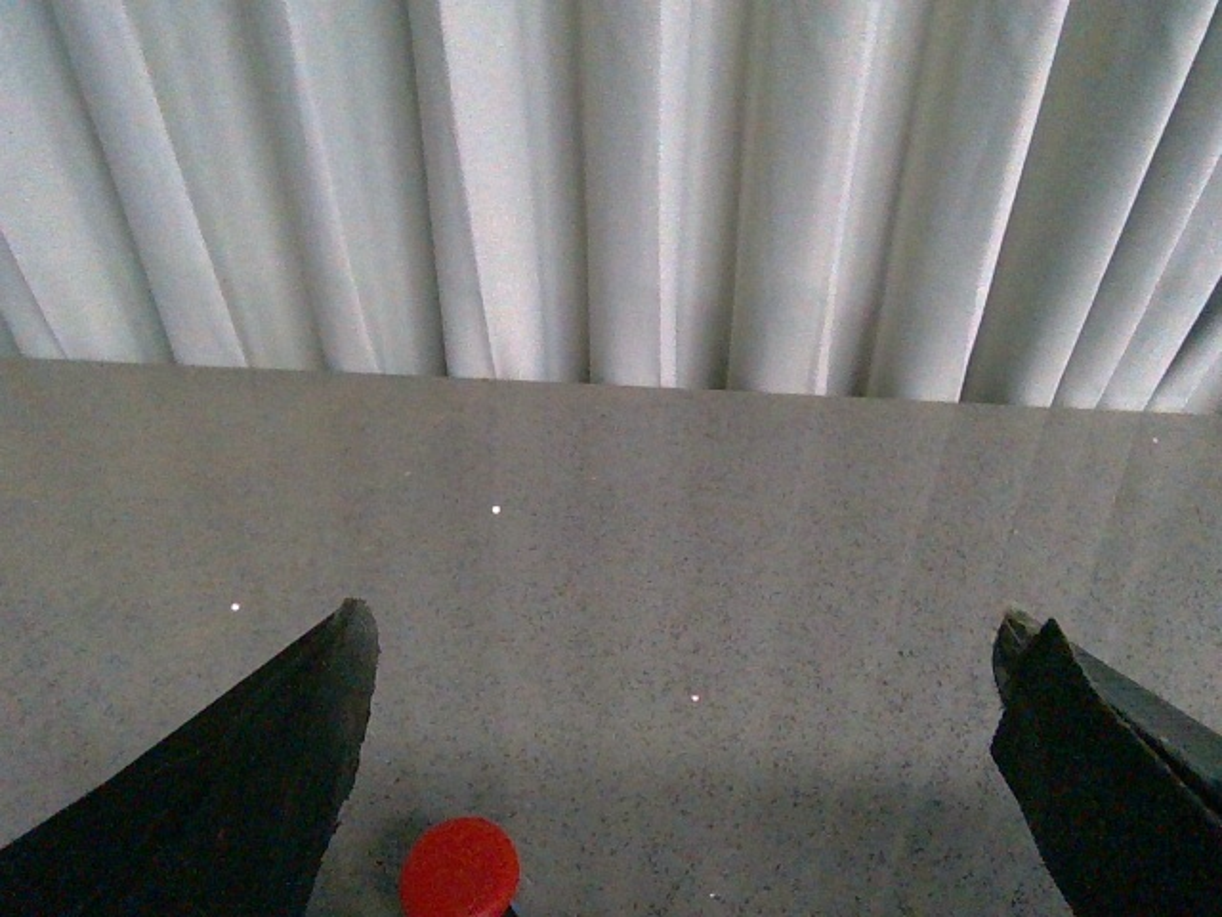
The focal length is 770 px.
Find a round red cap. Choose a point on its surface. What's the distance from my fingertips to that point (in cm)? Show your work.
Where the fingertips would meet: pixel (677, 630), depth ≈ 10.2 cm
Round red cap: pixel (461, 870), depth ≈ 24.6 cm
Forward = object depth - fingertip depth = 24.6 - 10.2 = 14.4 cm
Right of the fingertips ≈ -5.7 cm
Down from the fingertips ≈ 10.9 cm
Total distance = √(forward² + right² + down²) = √(14.4² + (-5.7)² + 10.9²) = 18.9 cm
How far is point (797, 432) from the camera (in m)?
0.641
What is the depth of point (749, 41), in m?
0.552
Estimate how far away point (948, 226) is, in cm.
58.7
